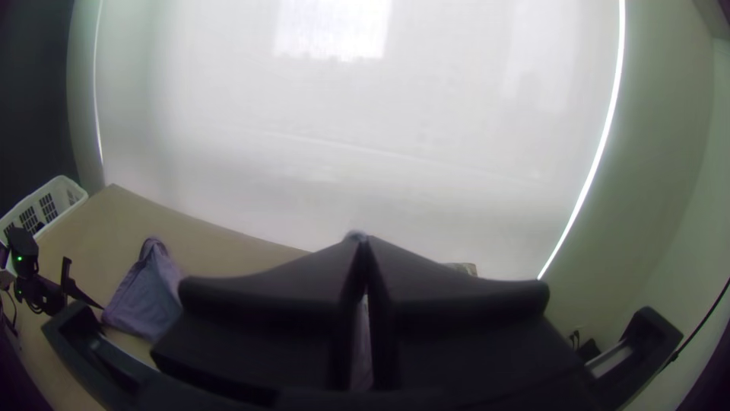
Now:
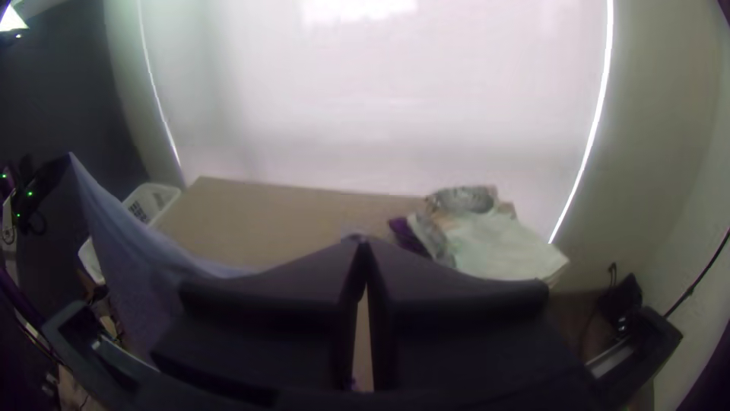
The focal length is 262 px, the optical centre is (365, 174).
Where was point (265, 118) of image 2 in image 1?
[189, 128]
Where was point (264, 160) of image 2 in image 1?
[182, 180]
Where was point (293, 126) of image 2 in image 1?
[218, 144]
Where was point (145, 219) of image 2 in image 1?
[53, 217]
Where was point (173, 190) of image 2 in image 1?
[82, 192]
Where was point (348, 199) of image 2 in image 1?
[270, 253]
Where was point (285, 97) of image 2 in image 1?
[215, 104]
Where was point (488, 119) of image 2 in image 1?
[466, 170]
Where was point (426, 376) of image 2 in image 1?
on the gripper
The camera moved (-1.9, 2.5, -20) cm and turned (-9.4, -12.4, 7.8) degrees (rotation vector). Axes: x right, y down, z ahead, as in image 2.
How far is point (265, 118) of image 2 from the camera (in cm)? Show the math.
Same point in image 1: (189, 128)
Lens distortion: too large to triangulate
Depth by eye: about 89.7 cm
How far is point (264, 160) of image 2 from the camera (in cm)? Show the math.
Same point in image 1: (182, 180)
Lens distortion: too large to triangulate
Depth by eye: about 101.0 cm
